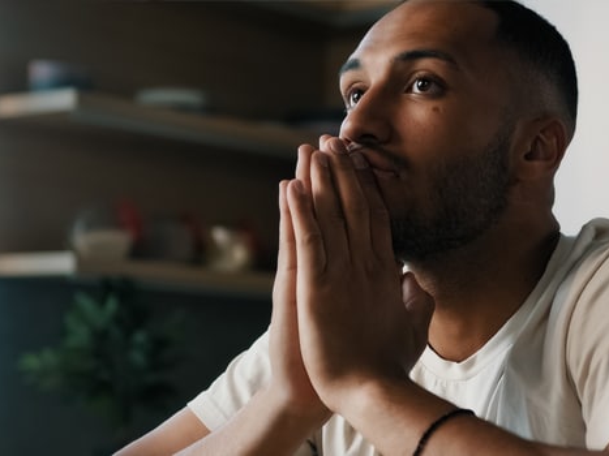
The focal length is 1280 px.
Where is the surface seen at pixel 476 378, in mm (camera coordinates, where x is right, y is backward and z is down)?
(184, -1363, 161)

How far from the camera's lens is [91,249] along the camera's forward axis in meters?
3.10

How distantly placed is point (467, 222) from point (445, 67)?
174 millimetres

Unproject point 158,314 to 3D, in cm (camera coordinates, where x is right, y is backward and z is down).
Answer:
(-41, -361, 24)

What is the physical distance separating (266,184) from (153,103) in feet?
2.71

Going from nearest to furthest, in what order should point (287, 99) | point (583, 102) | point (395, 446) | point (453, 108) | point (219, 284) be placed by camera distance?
point (395, 446) < point (453, 108) < point (583, 102) < point (219, 284) < point (287, 99)

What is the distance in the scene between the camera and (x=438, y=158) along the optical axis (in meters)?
1.36

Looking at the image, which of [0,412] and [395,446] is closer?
[395,446]

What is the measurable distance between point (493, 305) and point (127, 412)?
174 centimetres

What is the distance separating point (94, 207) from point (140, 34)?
2.19 feet

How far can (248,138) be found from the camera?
138 inches

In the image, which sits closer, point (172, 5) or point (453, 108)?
point (453, 108)

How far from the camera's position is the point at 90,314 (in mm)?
2995

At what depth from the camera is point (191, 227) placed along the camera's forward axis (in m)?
3.43

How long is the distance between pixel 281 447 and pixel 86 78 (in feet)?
6.43

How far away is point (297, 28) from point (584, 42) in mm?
1528

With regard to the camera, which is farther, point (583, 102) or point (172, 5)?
point (172, 5)

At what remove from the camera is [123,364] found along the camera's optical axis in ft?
9.95

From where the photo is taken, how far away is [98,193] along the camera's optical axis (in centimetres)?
347

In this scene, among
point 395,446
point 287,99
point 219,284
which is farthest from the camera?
point 287,99

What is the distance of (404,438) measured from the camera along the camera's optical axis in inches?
43.2

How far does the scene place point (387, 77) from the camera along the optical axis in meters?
1.38

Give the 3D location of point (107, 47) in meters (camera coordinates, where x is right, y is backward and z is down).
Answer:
(-0.54, -3.50, -0.49)
